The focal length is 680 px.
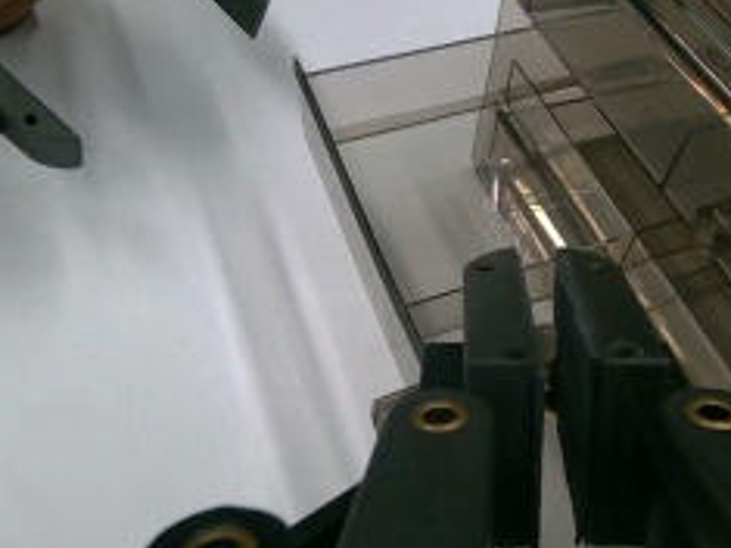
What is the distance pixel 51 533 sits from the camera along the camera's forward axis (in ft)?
0.588

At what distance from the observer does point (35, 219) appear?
0.235 meters

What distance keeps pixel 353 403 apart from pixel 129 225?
96 mm

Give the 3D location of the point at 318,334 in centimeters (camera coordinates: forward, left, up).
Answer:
(21.0, 1.3, -1.8)

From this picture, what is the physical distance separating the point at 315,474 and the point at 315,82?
0.105 m

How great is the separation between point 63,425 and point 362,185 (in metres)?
0.117

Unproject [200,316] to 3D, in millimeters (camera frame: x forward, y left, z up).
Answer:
(214, 48, -12)

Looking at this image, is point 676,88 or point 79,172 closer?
point 676,88

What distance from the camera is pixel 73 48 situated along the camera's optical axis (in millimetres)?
284

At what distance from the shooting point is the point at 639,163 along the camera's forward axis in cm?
15.4

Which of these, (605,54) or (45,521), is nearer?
(605,54)

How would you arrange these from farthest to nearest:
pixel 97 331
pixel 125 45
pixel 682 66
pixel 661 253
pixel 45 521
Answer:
1. pixel 125 45
2. pixel 97 331
3. pixel 45 521
4. pixel 661 253
5. pixel 682 66

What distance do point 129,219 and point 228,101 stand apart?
0.064 metres

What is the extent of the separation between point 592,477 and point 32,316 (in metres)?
0.185

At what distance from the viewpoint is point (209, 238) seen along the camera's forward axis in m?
0.231

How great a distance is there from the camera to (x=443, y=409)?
0.070 metres

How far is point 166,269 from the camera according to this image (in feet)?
0.736

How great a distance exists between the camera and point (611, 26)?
149mm

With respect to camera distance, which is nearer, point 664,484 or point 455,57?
point 664,484

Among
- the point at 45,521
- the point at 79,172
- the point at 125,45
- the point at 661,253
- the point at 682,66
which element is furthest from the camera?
the point at 125,45

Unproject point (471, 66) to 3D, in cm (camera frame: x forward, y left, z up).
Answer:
(19.9, -3.2, 6.2)

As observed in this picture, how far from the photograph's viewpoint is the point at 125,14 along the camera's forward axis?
298 millimetres

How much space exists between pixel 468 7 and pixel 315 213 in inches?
5.64
